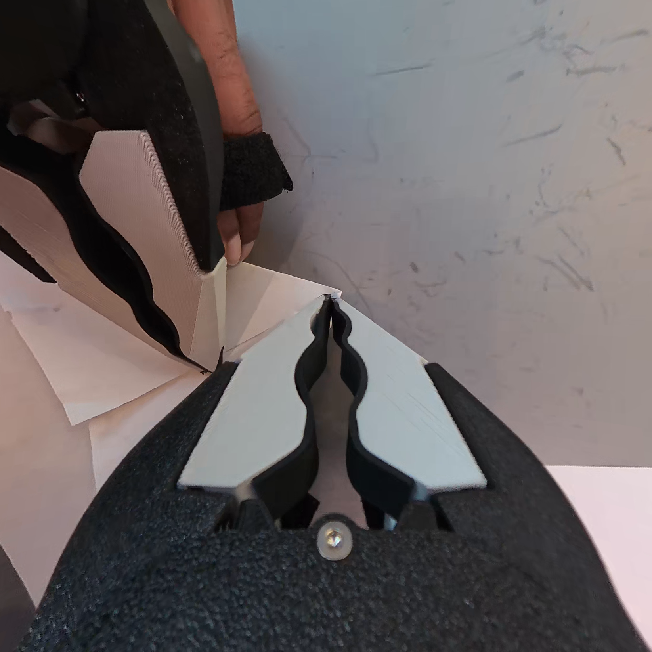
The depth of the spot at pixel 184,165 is 8.3 centimetres.
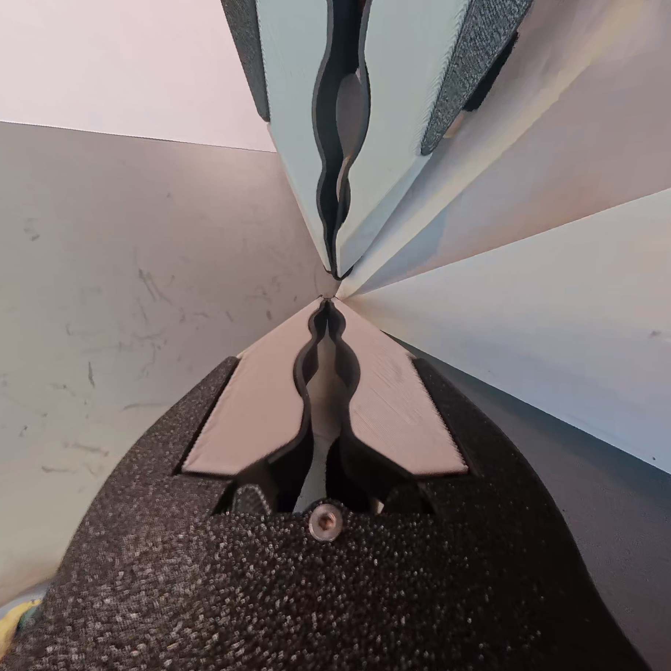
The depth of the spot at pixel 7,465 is 15.8 centimetres.
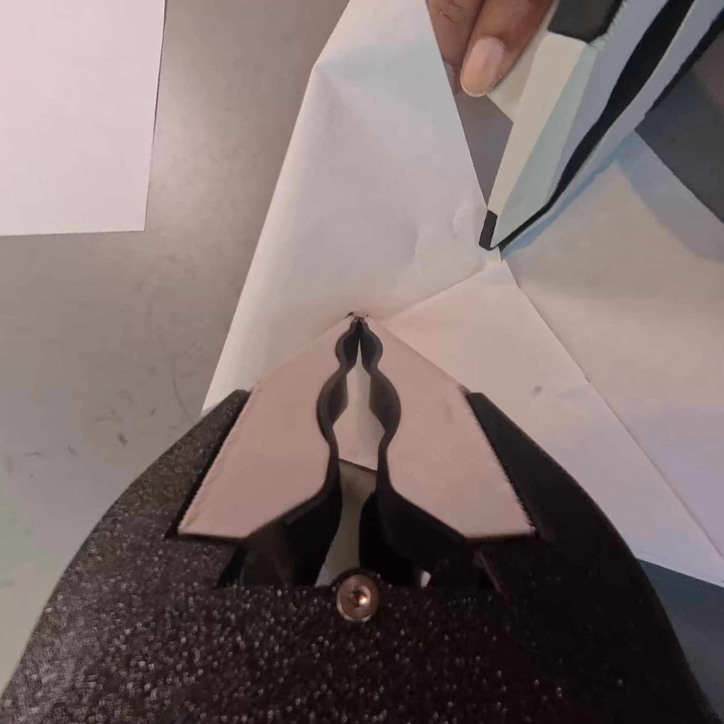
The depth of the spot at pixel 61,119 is 18.1 centimetres.
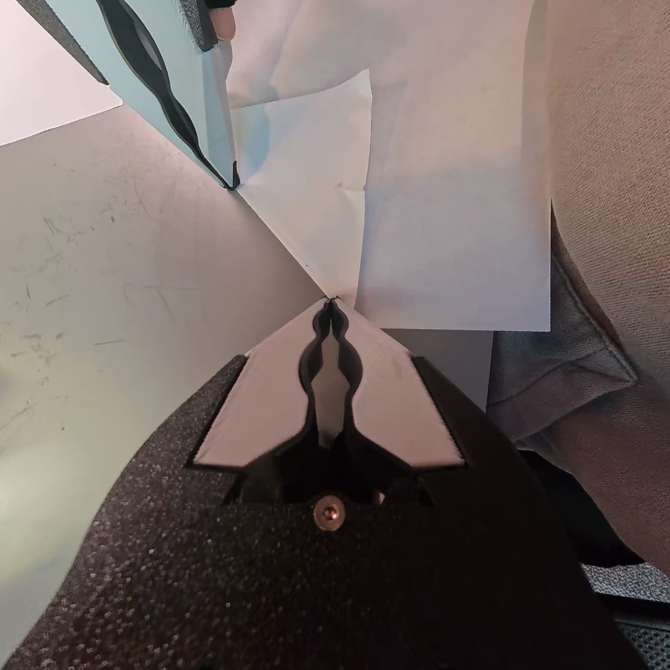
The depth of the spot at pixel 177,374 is 18.1 centimetres.
